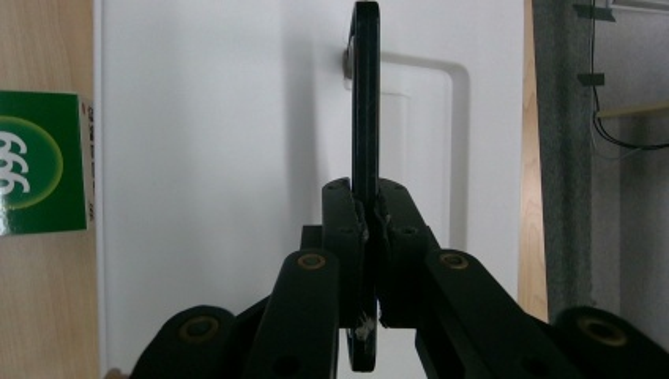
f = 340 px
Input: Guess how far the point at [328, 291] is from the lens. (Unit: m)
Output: approximately 0.063m
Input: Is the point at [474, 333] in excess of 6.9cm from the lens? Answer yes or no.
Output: no
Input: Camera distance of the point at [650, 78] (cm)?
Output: approximately 143.4cm
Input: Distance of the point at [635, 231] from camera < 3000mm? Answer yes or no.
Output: yes
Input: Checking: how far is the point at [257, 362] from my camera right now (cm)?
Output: approximately 4.8cm
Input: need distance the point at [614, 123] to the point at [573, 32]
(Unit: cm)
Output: approximately 41.0cm
